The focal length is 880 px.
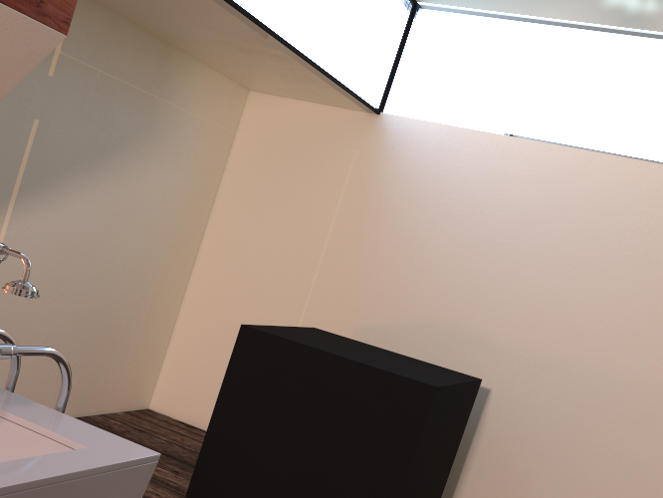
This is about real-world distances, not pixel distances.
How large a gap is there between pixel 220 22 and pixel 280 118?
1.44 meters

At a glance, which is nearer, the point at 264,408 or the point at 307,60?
the point at 264,408

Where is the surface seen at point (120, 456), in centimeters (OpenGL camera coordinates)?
(-42, -42, -174)

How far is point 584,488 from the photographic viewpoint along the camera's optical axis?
4.16m

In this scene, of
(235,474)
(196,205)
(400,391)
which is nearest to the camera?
(400,391)

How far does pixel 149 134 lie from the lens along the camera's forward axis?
14.1 ft

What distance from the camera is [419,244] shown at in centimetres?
456

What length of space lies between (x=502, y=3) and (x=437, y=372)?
6.44 feet

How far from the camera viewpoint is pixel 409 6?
476 cm

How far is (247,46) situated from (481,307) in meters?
1.70

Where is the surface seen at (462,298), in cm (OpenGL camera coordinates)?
(65, -25, -445)

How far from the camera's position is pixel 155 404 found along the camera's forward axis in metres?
5.03

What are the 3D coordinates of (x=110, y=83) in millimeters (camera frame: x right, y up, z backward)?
(-990, 744, -3943)

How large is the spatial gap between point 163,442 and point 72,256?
109 cm

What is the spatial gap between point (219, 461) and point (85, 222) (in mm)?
1283

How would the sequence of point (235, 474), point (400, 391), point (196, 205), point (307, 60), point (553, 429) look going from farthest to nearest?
point (196, 205)
point (553, 429)
point (307, 60)
point (235, 474)
point (400, 391)

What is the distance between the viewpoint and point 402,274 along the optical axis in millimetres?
4578

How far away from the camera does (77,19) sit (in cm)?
365

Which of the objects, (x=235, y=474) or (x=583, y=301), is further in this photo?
(x=583, y=301)

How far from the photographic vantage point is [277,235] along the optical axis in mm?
4861

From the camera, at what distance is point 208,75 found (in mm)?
4630

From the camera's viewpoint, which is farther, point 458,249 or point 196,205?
point 196,205

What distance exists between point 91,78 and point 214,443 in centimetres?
166
